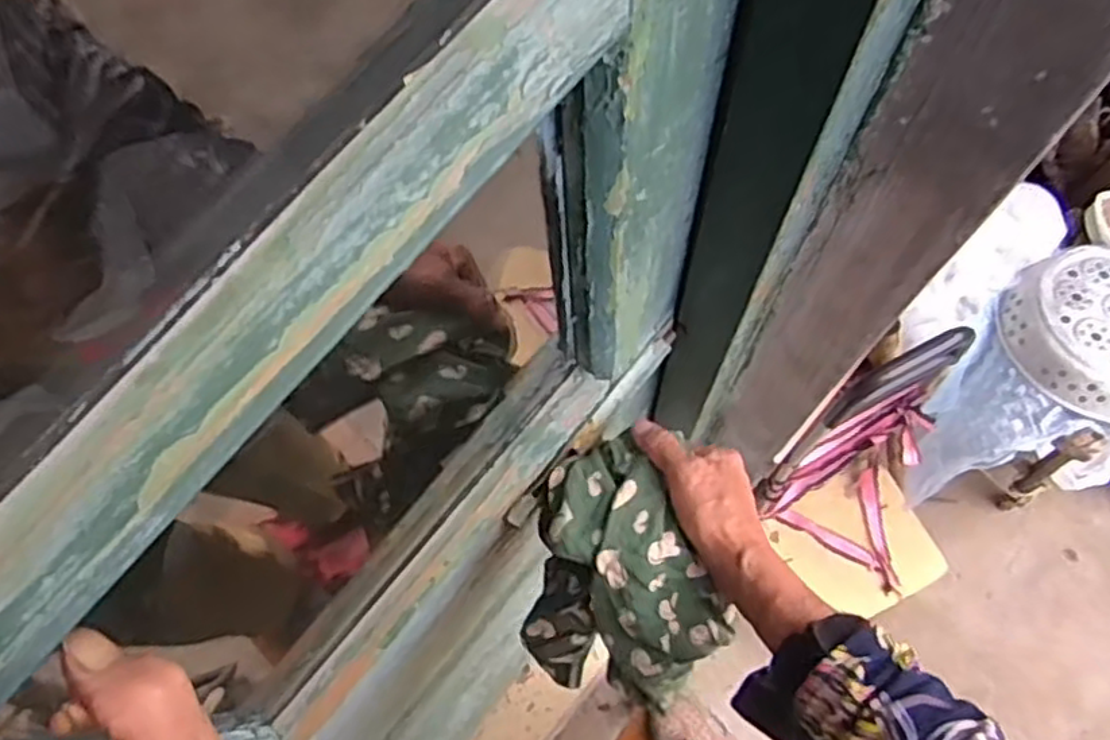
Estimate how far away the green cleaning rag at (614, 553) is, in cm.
61.7
